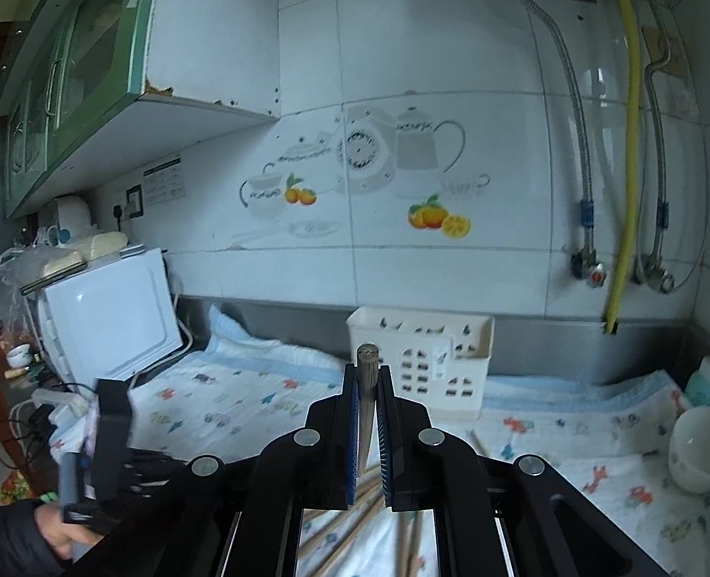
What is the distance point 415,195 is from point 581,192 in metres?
0.27

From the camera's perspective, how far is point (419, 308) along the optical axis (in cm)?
55.5

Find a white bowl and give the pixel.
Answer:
(703,449)

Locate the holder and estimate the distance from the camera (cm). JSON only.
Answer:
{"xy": [427, 367], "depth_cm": 41.1}

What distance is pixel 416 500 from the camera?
65 millimetres

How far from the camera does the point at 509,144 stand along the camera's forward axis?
0.42 metres

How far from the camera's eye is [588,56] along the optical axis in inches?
12.53

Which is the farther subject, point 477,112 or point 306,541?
point 477,112

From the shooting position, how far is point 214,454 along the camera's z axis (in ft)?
1.26

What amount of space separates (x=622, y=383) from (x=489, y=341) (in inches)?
11.71

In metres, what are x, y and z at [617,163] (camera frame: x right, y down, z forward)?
(0.408, -0.198, 0.359)

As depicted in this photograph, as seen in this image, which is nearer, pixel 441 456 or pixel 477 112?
pixel 441 456

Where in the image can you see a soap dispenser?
(709, 378)

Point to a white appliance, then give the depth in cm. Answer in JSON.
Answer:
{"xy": [109, 314], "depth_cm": 52.1}

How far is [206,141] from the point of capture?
0.61 meters

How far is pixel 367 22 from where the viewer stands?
0.43 metres

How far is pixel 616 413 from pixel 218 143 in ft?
2.89

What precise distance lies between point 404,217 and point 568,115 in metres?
0.32

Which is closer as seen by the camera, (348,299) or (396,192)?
(396,192)

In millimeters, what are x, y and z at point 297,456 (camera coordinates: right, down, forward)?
(-14, 40, 71)

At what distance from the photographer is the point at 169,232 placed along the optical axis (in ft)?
2.37
